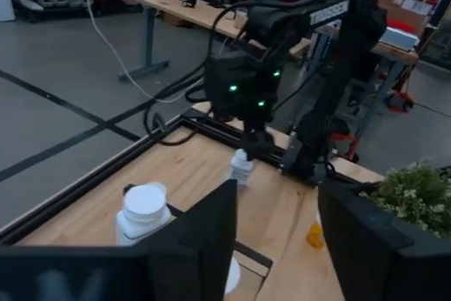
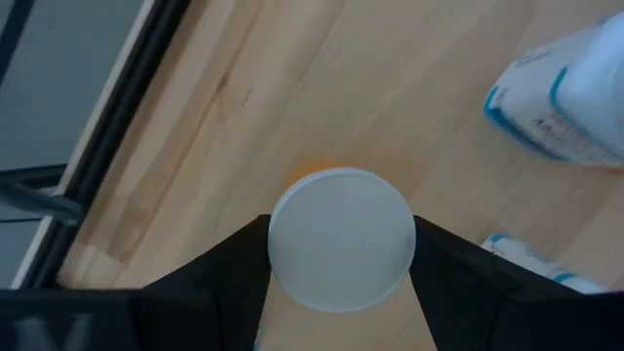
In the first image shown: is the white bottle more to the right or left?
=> Left
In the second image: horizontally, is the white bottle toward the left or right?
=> Right
